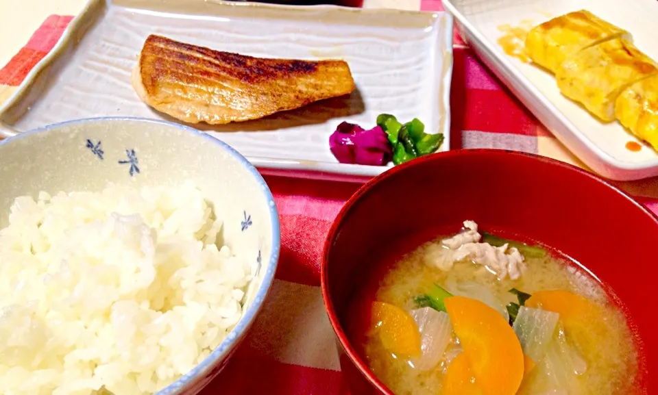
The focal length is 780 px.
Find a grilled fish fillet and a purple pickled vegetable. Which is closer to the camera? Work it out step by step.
Grilled fish fillet: pixel (231, 82), depth ≈ 43.9 cm
Purple pickled vegetable: pixel (360, 145), depth ≈ 39.8 cm
Depths: 39.8 < 43.9
Closer to the camera: purple pickled vegetable
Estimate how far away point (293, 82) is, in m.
0.44
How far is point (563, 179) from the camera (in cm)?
30.6
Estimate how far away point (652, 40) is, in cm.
48.3
